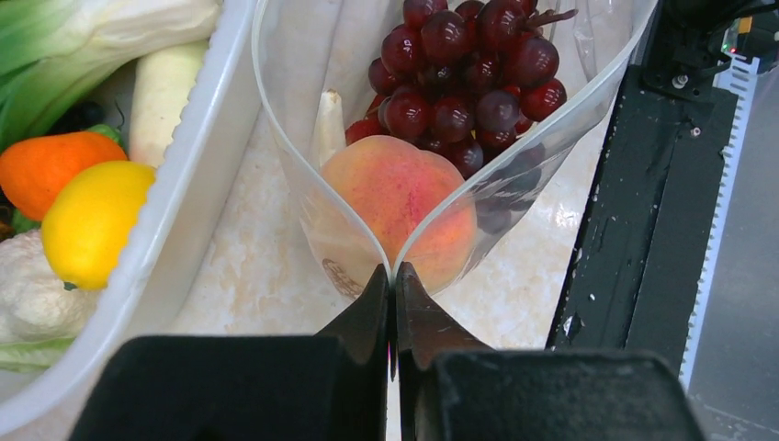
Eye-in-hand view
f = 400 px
Projected onto the approach axis, the distance from the fingertips to the peach comes to 0.03 metres.
To grasp the green leafy vegetable at (25, 357), the jaws have to slide left.
The scene depth at the green leafy vegetable at (25, 357) is 0.23 metres.
